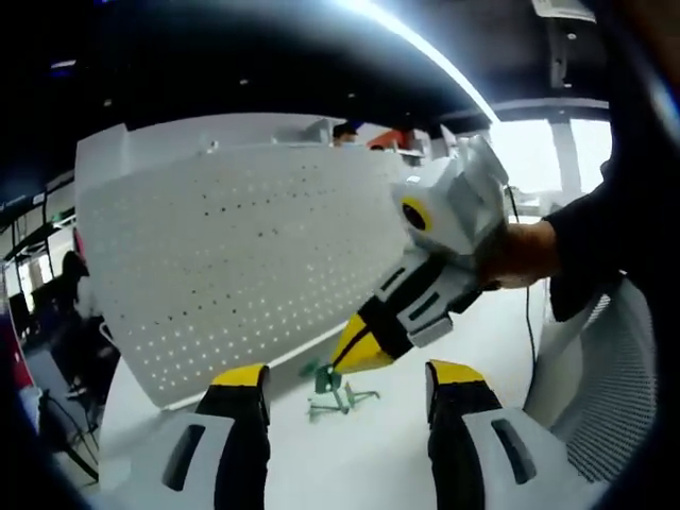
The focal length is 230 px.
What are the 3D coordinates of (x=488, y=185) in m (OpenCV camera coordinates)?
(0.084, -0.043, 0.107)

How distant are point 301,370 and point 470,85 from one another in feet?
12.856

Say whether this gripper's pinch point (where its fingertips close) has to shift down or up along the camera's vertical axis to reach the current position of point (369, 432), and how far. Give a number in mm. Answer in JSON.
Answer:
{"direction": "down", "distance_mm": 157}

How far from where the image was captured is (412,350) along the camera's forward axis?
35.3 cm

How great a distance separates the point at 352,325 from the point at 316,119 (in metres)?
3.519

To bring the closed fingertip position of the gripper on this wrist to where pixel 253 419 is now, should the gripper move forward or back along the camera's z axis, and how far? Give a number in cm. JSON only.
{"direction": "back", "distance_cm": 6.5}

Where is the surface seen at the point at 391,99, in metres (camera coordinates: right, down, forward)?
(0.757, -2.593, 2.920)

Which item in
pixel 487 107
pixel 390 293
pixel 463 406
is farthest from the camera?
pixel 487 107

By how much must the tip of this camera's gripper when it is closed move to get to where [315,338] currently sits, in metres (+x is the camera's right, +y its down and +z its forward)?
(-0.056, 0.104, 0.302)

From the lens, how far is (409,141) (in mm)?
4384

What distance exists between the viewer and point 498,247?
0.454ft

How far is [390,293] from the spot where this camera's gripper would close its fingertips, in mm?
71

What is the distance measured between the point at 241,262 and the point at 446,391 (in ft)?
1.061

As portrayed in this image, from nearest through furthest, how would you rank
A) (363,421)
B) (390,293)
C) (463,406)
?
1. (463,406)
2. (390,293)
3. (363,421)

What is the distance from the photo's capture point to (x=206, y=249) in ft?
0.936

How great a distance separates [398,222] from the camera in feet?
1.869

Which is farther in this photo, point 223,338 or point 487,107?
point 487,107

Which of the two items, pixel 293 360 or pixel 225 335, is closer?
pixel 225 335

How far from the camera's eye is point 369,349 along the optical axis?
6.12 inches

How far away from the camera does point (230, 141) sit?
7.295 feet

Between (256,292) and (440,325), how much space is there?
291 mm

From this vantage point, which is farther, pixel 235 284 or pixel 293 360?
pixel 293 360

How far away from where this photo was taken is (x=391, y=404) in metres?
0.251

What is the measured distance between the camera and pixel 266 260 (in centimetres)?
35.1

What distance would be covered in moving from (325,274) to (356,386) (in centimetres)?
21.5

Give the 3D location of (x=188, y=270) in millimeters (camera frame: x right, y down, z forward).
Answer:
(-224, 15, 269)

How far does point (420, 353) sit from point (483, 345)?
11.4 cm
